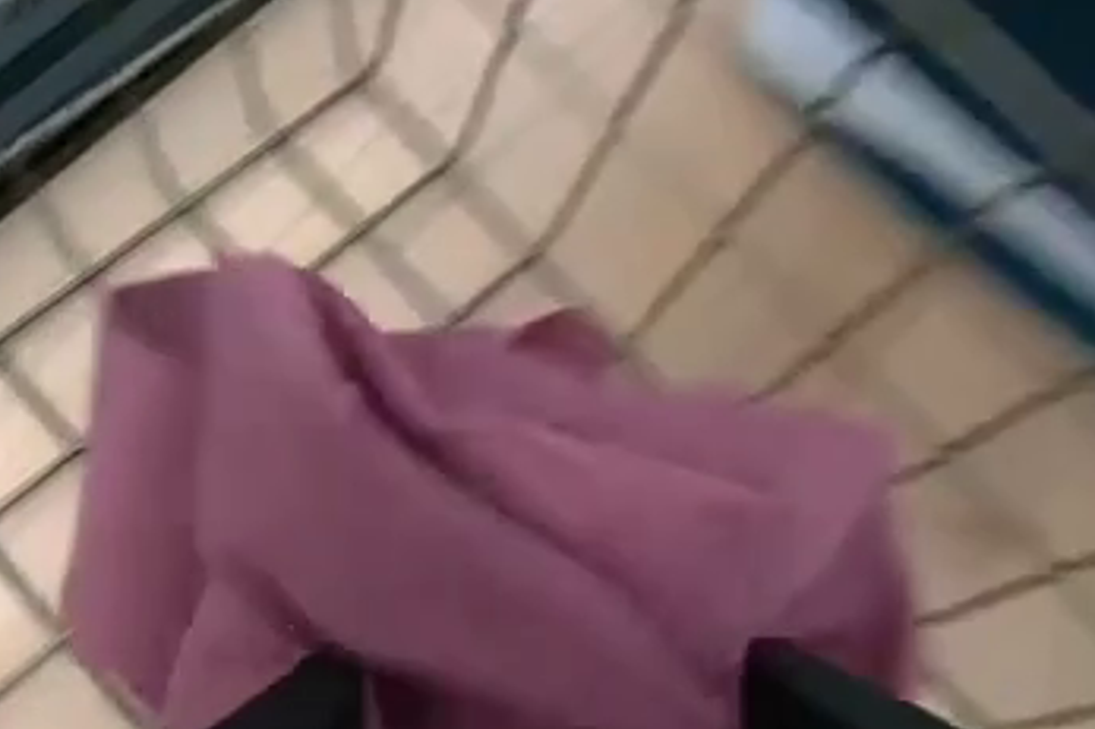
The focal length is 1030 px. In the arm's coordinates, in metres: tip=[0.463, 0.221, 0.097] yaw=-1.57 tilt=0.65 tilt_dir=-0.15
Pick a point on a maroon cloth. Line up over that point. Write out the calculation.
Maroon cloth: pixel (493, 601)
Where the gripper would land: (547, 674)
Error right in the picture: about -0.008 m
Error up in the picture: about 0.005 m
Picture right, in the arm's axes = (cos(yaw), sin(yaw)) = (cos(-1.57), sin(-1.57)) = (0.001, -1.000)
Picture up, in the arm's axes = (-sin(yaw), cos(yaw)) = (1.000, 0.001)
Move = error right * picture right + error up * picture up = -0.008 * (0.001, -1.000) + 0.005 * (1.000, 0.001) = (0.005, 0.008) m
Target = tip + move = (0.463, 0.221) + (0.005, 0.008) = (0.468, 0.229) m
Distance to move = sqrt(0.005^2 + 0.008^2) = 0.009 m
Lined up to begin with (within 0.02 m)? 0.009 < 0.02, so yes
